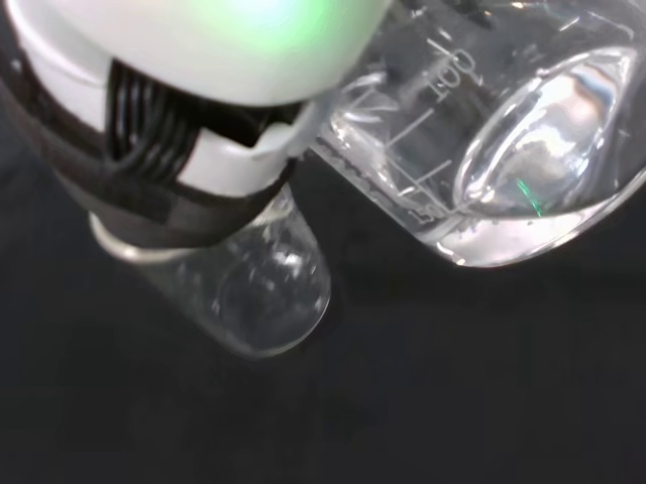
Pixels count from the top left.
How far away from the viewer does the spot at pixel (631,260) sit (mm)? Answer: It's about 263 mm away.
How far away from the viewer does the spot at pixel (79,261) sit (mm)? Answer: It's about 349 mm away.
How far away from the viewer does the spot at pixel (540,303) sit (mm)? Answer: It's about 265 mm away.
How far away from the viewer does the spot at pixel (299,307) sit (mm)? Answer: It's about 294 mm away.
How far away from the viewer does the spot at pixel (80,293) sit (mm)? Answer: It's about 337 mm away.
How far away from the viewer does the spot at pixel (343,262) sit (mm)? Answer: It's about 302 mm away.
